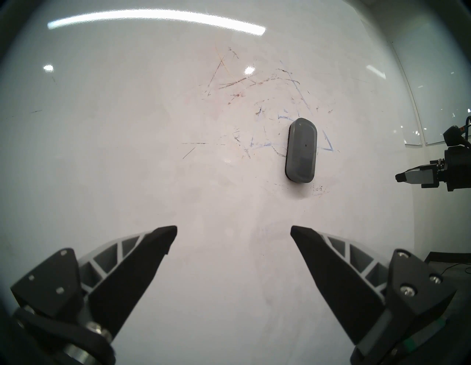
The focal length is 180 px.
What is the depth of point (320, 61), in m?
0.41
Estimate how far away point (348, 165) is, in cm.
40.9
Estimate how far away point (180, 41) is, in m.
0.28
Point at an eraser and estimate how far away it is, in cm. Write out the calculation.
Pixel: (301, 151)
Opposite edges: (298, 183), (304, 118)
Size in the image = √((304 − 298)² + (183 − 118)²) = 65 px
Physical size ≈ 12.6 cm
Depth = focal length × physical size ÷ size in the image = 180 × 12.6 ÷ 65 = 34.9 cm
